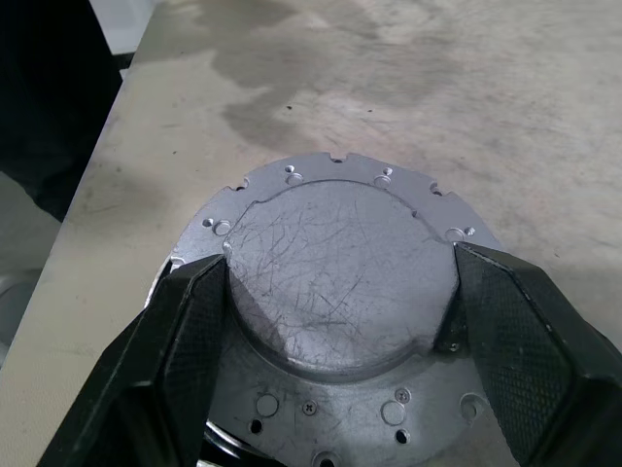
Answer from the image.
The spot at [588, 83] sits 20.0cm from the camera.
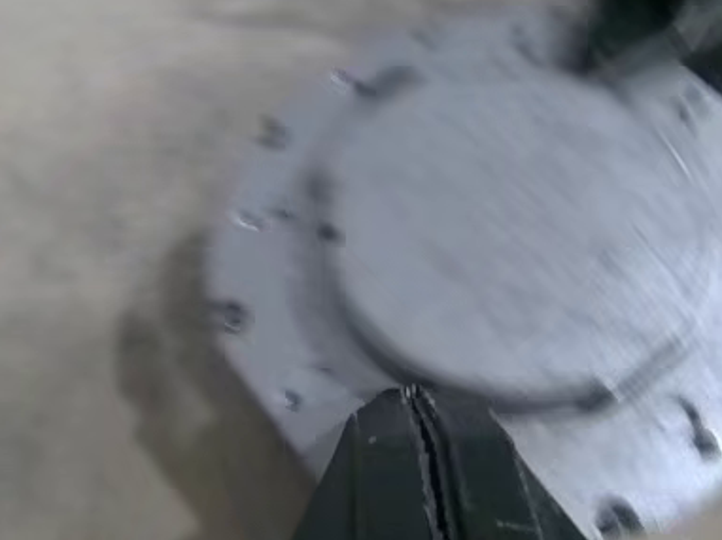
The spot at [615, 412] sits 10.2cm from the camera.
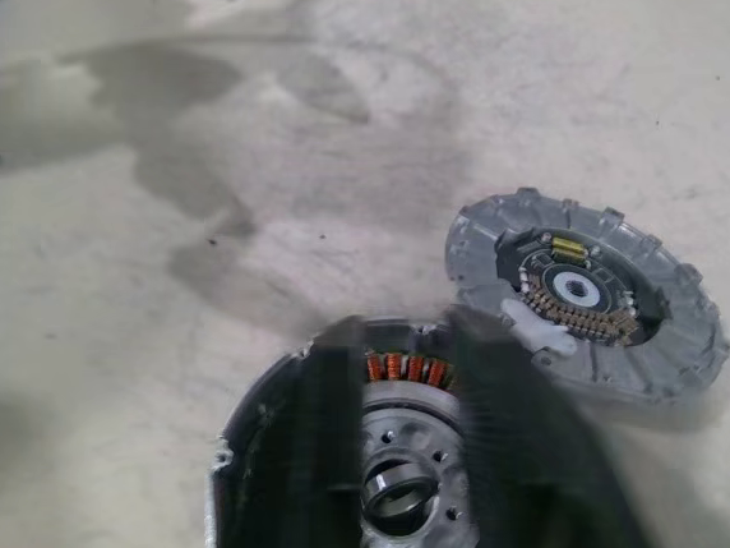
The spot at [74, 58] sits 26.7cm from the camera.
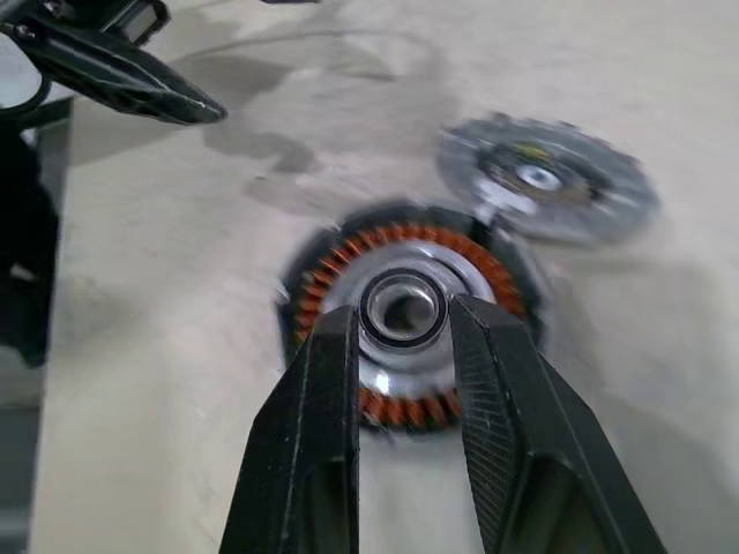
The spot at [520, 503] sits 6.3cm from the camera.
